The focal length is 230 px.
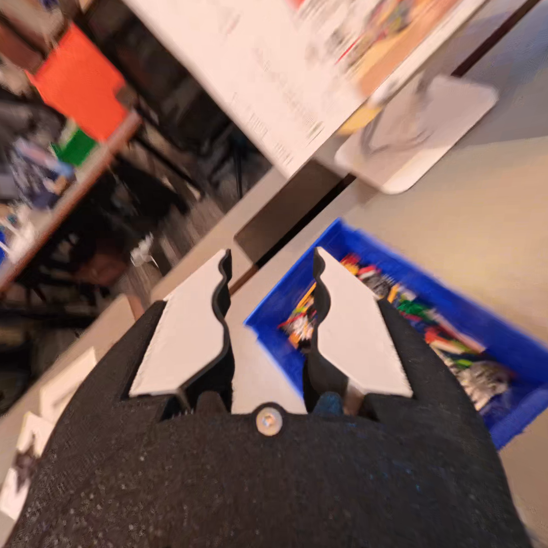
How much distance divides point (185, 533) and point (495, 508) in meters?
0.06

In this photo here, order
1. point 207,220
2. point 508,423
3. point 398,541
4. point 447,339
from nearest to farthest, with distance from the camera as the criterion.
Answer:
point 398,541 < point 508,423 < point 447,339 < point 207,220

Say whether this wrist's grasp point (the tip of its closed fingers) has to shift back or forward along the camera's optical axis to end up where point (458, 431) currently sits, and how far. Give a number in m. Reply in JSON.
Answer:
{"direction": "back", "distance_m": 0.099}

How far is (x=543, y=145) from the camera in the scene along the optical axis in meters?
0.33

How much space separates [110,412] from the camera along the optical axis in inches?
2.22

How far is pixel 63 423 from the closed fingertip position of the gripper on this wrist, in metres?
0.12

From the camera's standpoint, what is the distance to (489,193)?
34.3 cm

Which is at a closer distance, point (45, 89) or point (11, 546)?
point (11, 546)

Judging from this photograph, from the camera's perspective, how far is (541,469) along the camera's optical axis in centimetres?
25.5

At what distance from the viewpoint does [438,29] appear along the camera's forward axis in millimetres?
249

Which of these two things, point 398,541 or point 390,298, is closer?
point 398,541

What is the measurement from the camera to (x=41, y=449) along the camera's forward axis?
52.1 cm

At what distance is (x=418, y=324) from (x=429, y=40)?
13.24 inches

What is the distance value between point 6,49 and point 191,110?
2.64 metres

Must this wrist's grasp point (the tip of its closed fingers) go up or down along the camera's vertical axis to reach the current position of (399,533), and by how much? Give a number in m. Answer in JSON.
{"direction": "down", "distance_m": 0.058}

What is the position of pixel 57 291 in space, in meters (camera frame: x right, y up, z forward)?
(-2.174, -0.176, 2.306)

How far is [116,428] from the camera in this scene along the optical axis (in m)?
0.05

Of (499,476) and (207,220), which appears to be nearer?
(499,476)

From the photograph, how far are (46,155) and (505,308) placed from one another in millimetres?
1931

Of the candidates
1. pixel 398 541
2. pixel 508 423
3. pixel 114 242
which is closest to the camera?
pixel 398 541

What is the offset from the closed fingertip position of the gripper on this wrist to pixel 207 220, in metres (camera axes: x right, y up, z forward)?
(-0.511, 0.397, 1.612)

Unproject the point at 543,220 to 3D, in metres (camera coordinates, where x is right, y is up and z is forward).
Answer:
(0.362, 0.072, 0.310)

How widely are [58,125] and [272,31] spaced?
2.09m

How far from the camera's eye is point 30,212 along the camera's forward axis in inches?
57.78

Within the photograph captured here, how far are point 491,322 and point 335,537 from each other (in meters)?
0.29

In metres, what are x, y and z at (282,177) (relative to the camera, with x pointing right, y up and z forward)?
(0.019, 0.216, 0.518)

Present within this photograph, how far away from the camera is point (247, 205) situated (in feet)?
1.77
